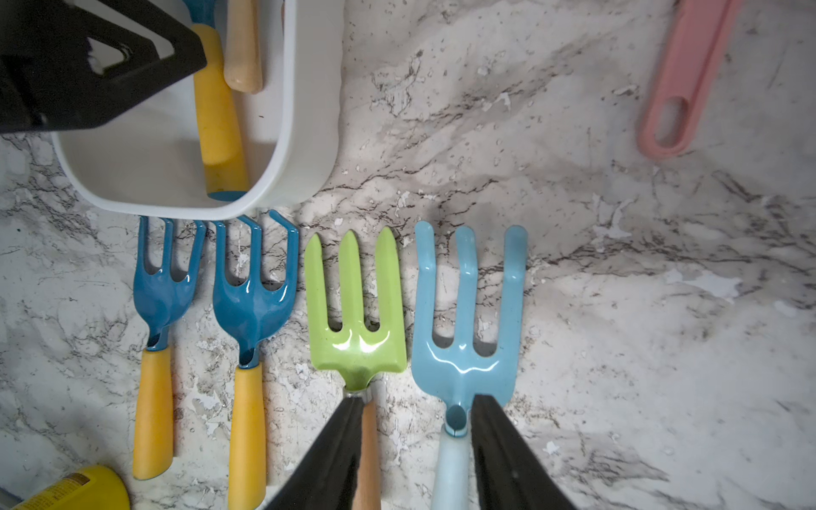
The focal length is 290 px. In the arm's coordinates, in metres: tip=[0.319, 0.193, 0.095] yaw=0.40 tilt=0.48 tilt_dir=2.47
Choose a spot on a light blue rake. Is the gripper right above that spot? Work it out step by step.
Light blue rake: pixel (468, 336)
Spot straight below the gripper: (445, 330)
Offset right in the image ≈ 0.015 m
Offset up in the image ≈ 0.000 m
Image right, in the arm's axes = (cos(yaw), sin(yaw)) = (cos(0.40), sin(0.40)) = (0.921, 0.389)
Image up, in the arm's axes = (-sin(yaw), cos(yaw)) = (-0.389, 0.921)
Move = offset right · image right + offset up · image up = 0.015 · (0.921, 0.389) + 0.000 · (-0.389, 0.921) = (0.014, 0.006) m
Target = tip + move = (0.319, 0.193) + (0.014, 0.006) = (0.333, 0.199) m
Length of the move = √(0.014² + 0.006²) = 0.015 m
Lined up (within 0.02 m)? 0.015 < 0.02, so yes
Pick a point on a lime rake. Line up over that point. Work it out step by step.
Lime rake: pixel (358, 317)
Spot straight below the gripper: (445, 330)
Offset right in the image ≈ -0.057 m
Offset up in the image ≈ 0.007 m
Image right, in the arm's axes = (cos(yaw), sin(yaw)) = (cos(0.40), sin(0.40)) = (0.921, 0.389)
Image up, in the arm's axes = (-sin(yaw), cos(yaw)) = (-0.389, 0.921)
Move = offset right · image right + offset up · image up = -0.057 · (0.921, 0.389) + 0.007 · (-0.389, 0.921) = (-0.055, -0.016) m
Target = tip + move = (0.319, 0.193) + (-0.055, -0.016) = (0.264, 0.177) m
Length of the move = √((-0.055)² + (-0.016)²) = 0.057 m
Already lined up (within 0.02 m)? 0.057 ≥ 0.02, so no
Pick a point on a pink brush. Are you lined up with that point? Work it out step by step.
Pink brush: pixel (681, 88)
Spot straight below the gripper: (445, 330)
Offset right in the image ≈ 0.116 m
Offset up in the image ≈ 0.126 m
Image right, in the arm's axes = (cos(yaw), sin(yaw)) = (cos(0.40), sin(0.40)) = (0.921, 0.389)
Image up, in the arm's axes = (-sin(yaw), cos(yaw)) = (-0.389, 0.921)
Move = offset right · image right + offset up · image up = 0.116 · (0.921, 0.389) + 0.126 · (-0.389, 0.921) = (0.058, 0.161) m
Target = tip + move = (0.319, 0.193) + (0.058, 0.161) = (0.377, 0.354) m
Length of the move = √(0.058² + 0.161²) = 0.171 m
Lined up (within 0.02 m)? 0.171 ≥ 0.02, so no
